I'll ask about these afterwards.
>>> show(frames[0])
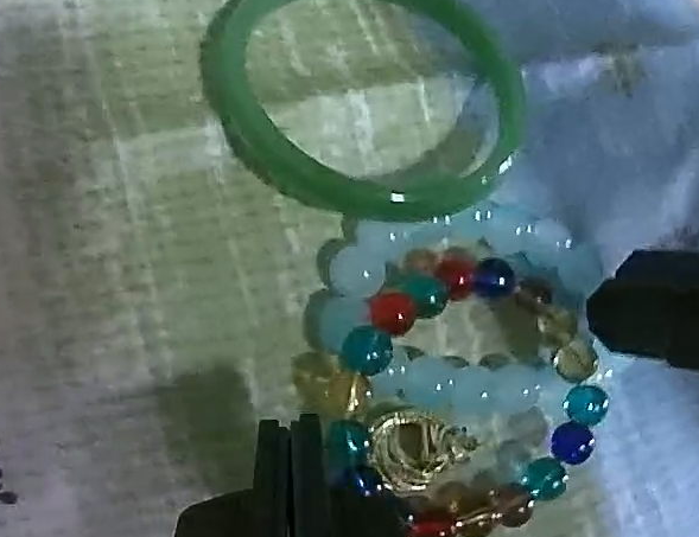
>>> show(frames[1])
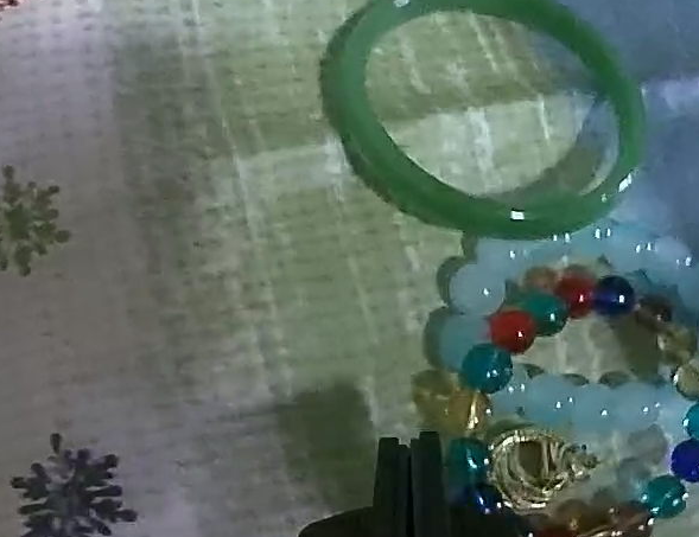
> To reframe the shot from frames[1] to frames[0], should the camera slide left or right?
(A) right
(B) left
(A) right
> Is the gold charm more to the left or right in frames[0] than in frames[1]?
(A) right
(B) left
(B) left
